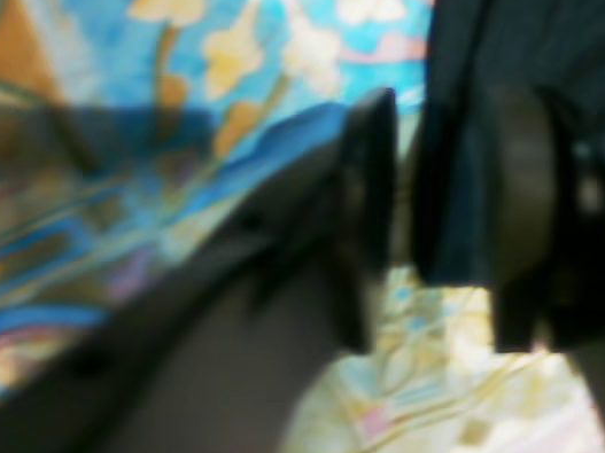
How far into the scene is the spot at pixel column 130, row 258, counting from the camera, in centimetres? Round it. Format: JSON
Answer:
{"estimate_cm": 15}
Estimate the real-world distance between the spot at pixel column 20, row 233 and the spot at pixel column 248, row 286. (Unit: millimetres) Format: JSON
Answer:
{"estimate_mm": 84}
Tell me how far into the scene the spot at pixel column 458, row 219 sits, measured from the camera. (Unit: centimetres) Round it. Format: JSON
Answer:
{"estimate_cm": 13}
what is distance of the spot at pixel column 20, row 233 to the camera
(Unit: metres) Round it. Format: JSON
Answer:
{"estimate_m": 0.15}
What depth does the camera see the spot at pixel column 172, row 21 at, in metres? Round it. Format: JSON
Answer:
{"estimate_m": 0.14}
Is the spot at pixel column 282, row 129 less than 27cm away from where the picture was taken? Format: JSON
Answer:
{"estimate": true}
